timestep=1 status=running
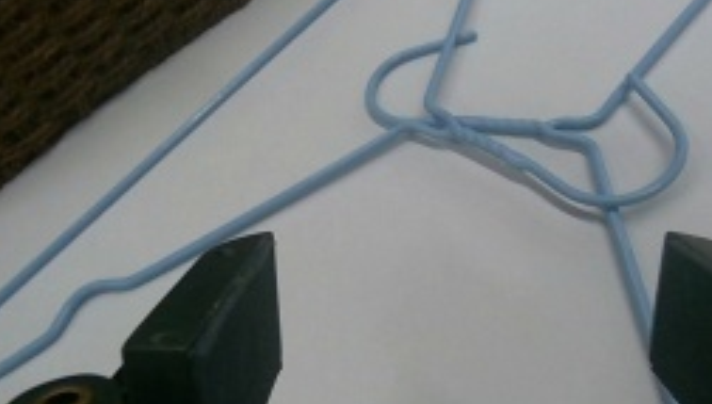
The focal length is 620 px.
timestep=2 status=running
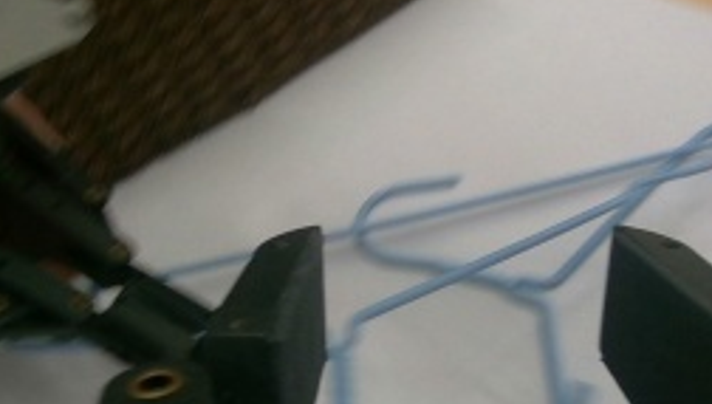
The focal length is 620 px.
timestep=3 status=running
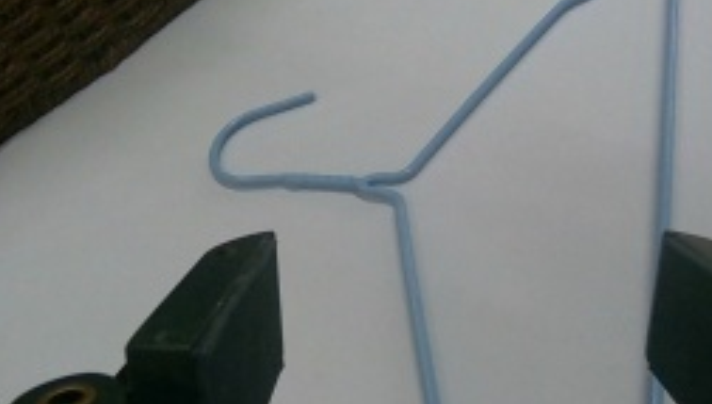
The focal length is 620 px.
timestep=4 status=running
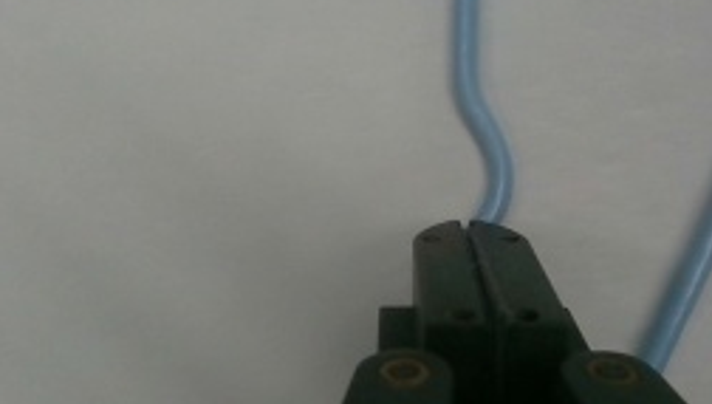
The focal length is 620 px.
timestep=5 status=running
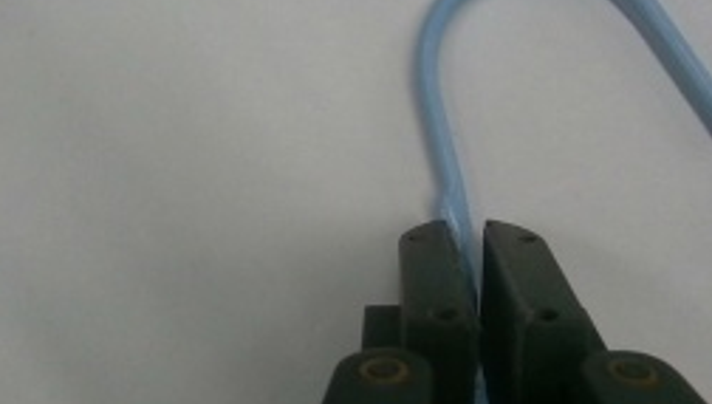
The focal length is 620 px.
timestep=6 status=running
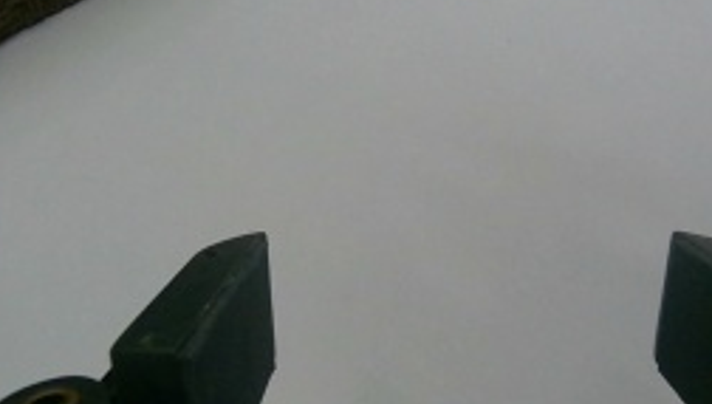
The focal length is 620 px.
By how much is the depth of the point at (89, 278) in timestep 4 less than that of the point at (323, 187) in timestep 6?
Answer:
0.108 m
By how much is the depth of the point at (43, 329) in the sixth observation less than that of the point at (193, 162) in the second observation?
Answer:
0.129 m
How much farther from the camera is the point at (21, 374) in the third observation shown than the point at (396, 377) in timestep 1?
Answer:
0.054 m
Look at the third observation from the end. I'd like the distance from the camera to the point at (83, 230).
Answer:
0.135 m
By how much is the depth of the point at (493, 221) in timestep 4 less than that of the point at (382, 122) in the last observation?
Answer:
0.144 m
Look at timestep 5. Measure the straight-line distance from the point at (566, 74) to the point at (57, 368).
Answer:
0.108 m
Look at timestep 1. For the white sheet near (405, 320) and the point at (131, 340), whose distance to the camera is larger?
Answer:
the white sheet near (405, 320)
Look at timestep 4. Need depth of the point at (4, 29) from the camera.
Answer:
0.146 m
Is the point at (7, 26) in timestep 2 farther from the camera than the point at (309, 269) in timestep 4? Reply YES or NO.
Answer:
YES
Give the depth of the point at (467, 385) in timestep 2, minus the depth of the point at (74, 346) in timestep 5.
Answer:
0.123 m
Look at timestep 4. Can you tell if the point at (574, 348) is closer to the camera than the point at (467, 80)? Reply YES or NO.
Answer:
YES
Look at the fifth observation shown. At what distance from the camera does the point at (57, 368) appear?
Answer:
0.114 m
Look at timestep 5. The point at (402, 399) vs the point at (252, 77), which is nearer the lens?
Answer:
the point at (402, 399)
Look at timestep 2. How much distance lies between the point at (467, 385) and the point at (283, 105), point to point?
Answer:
0.206 m
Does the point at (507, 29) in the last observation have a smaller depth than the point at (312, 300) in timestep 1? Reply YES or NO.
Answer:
NO
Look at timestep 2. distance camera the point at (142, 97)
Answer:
0.332 m
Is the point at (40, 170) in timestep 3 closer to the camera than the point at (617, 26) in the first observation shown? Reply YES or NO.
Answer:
NO
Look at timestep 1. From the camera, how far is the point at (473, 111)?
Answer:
0.252 m
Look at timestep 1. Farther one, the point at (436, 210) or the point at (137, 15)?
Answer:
the point at (137, 15)
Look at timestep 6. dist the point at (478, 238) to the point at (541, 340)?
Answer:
0.044 m
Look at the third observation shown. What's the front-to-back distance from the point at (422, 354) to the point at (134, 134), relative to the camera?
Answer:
0.124 m
